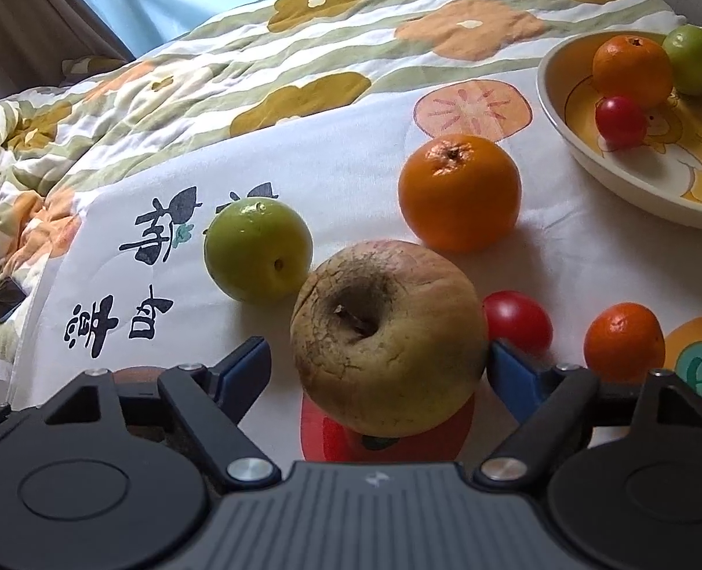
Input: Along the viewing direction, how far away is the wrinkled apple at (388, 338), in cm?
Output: approx. 11.9 centimeters
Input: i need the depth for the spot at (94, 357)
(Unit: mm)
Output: approx. 242 millimeters
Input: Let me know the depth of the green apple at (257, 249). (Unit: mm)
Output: approx. 199 millimeters
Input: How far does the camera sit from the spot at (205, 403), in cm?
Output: approx. 8.1 centimeters
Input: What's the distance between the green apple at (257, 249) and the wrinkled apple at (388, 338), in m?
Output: approx. 0.102 meters
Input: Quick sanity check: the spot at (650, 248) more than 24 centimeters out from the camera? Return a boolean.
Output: false
